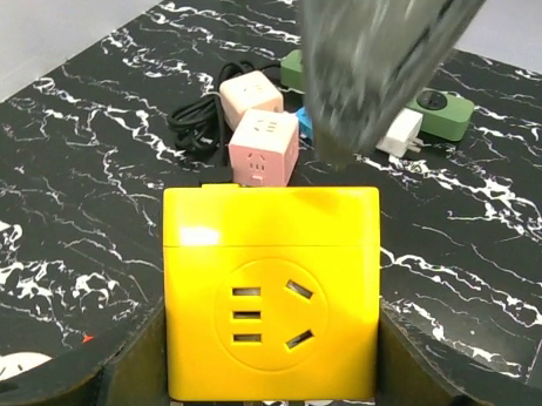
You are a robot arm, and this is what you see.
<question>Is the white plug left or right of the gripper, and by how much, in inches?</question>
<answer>Right 5 inches</answer>
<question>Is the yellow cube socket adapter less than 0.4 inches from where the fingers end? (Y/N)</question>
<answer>N</answer>
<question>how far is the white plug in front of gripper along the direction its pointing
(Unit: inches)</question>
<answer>About 14 inches</answer>
